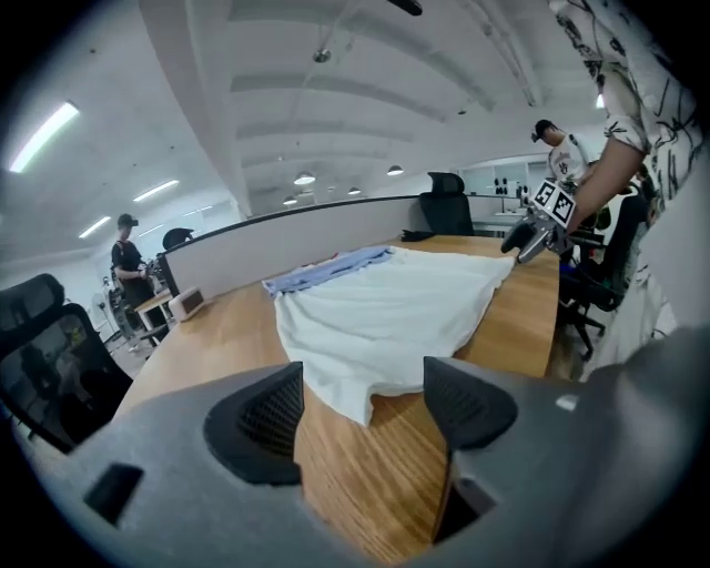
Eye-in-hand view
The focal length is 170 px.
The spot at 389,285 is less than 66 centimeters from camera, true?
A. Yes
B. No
A.
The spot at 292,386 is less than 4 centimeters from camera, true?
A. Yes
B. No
B.
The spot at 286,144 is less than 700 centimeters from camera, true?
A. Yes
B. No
A.
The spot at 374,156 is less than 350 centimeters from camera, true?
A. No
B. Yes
A.
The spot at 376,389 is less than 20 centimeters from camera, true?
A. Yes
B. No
A.
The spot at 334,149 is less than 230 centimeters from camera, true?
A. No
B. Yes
A.
